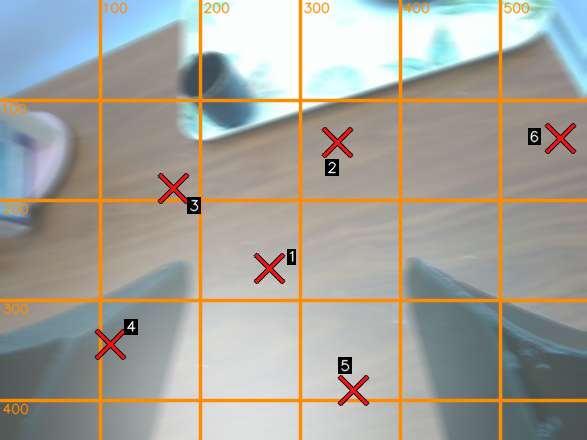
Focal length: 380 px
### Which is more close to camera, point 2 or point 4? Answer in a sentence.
The nearer one is point 4.

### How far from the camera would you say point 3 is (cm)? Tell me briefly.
Estimated at 49.8 centimetres.

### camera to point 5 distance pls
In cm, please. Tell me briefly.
Maybe 34.2 centimetres.

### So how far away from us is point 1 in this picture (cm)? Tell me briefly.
About 41.2 centimetres.

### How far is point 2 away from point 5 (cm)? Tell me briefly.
Roughly 26.5 centimetres in a straight line.

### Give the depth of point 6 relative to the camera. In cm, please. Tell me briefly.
Depth: 35.9 centimetres.

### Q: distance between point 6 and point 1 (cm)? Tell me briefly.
approx 31.8 centimetres

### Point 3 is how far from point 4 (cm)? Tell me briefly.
42.9 centimetres

